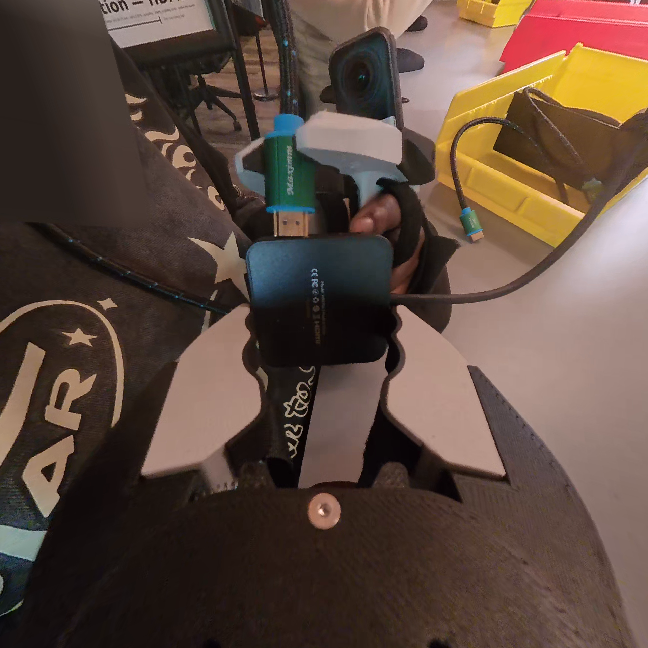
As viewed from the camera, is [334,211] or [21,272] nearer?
[21,272]

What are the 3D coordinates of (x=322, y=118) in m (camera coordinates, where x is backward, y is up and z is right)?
(-0.093, 0.071, 0.000)

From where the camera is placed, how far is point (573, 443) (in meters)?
0.213

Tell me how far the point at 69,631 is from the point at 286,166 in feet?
0.396

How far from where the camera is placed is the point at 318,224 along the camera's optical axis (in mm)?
159

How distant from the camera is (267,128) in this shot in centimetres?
213.0

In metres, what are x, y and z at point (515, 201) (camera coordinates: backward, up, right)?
(-0.317, 0.143, 0.224)

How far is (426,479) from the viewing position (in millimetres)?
66

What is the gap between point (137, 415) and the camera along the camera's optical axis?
0.235 feet

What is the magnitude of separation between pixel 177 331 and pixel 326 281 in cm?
10.0

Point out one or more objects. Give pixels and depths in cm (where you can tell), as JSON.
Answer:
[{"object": "green plug", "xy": [471, 224], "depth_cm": 33.0}, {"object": "black HDMI switch", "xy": [319, 301], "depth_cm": 11.9}, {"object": "yellow bin", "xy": [491, 168]}]

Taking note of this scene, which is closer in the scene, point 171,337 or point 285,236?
point 285,236

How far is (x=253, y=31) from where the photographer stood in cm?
249.8

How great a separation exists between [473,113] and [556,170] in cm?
14.5

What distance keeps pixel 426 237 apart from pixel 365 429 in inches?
6.05

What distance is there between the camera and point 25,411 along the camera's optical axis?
10.0cm

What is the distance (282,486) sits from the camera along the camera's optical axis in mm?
198

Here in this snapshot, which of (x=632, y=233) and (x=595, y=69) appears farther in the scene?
(x=595, y=69)
